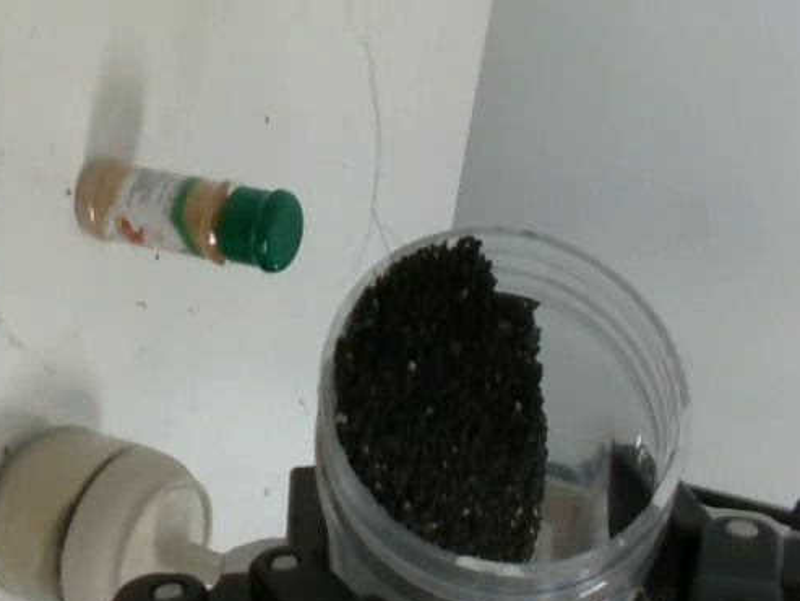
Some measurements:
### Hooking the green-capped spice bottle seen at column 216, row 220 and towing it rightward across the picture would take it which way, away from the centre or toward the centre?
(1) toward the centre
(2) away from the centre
(1) toward the centre

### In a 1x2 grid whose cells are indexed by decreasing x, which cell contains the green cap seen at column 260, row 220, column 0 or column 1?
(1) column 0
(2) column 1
(2) column 1

